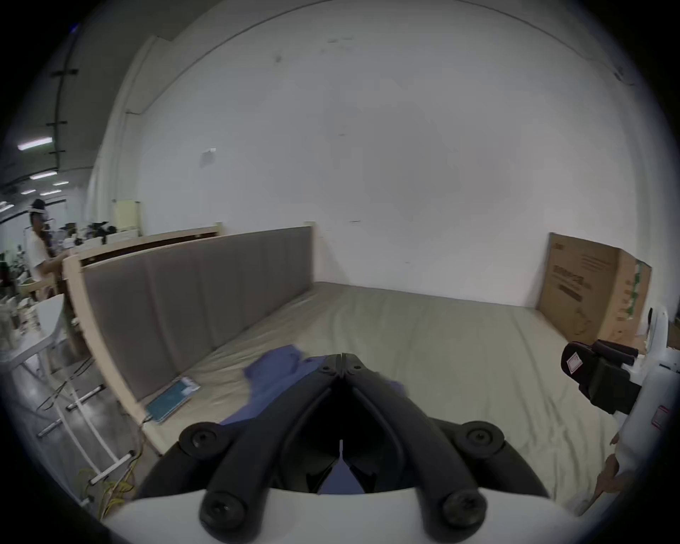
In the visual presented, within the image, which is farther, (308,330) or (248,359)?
(308,330)

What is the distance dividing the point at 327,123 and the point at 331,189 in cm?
44.8

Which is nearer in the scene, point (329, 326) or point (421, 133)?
point (329, 326)

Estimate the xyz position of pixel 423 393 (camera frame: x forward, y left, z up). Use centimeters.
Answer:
(42.9, -21.4, -31.0)

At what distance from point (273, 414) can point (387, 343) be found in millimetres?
651

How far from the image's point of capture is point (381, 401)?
67 millimetres

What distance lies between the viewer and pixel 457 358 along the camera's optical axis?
551mm

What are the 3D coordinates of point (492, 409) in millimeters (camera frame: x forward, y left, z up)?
(333, -382, -344)

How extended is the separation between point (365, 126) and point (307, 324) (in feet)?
3.650

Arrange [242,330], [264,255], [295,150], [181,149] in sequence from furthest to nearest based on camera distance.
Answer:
[181,149], [295,150], [264,255], [242,330]

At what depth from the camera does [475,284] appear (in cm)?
101.0

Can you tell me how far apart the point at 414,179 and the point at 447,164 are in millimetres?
215

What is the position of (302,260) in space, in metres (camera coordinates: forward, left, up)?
(1.076, 0.206, 0.069)

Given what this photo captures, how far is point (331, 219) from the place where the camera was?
1190 millimetres

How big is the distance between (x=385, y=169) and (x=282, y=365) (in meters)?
1.061

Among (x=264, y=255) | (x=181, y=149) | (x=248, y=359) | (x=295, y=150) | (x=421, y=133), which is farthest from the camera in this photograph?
(x=181, y=149)

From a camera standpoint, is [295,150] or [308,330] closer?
[308,330]

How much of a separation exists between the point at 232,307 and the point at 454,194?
117.6 cm

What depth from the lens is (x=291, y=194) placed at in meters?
1.223

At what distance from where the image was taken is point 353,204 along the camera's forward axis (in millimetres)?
1127

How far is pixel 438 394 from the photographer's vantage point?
41.8 centimetres

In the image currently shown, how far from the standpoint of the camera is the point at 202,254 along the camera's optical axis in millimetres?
496

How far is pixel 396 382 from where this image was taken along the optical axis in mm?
477
